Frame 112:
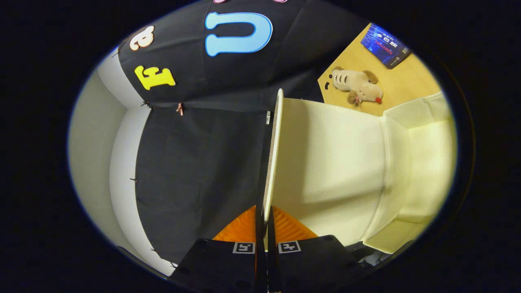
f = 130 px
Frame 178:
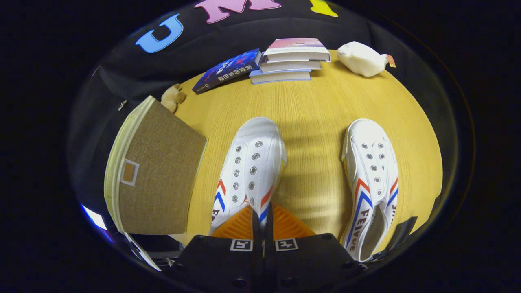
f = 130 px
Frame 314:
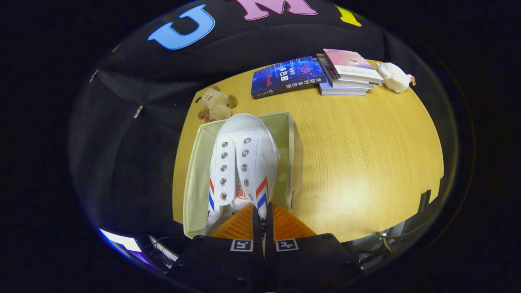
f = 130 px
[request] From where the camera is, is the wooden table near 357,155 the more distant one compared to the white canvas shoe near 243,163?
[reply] yes
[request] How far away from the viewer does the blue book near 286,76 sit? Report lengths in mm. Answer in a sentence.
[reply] The depth is 386 mm.
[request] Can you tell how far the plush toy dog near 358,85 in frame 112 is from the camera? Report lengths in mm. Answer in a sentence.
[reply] It's roughly 296 mm from the lens.
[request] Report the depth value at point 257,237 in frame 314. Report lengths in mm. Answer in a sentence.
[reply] The camera is 76 mm from point 257,237 in frame 314.
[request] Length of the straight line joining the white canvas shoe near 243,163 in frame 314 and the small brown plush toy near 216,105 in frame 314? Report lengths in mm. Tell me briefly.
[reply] ~427 mm
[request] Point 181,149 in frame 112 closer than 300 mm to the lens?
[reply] no
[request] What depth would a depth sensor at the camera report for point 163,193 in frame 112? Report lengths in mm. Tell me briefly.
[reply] 718 mm, roughly.
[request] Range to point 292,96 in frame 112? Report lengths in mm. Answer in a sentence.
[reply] The depth is 845 mm.
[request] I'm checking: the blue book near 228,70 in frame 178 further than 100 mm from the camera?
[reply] yes
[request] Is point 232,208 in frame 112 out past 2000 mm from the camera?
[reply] no
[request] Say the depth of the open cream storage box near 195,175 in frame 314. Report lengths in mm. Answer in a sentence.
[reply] It's 246 mm away.
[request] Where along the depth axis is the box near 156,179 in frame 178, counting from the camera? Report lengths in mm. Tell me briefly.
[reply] 160 mm or so.
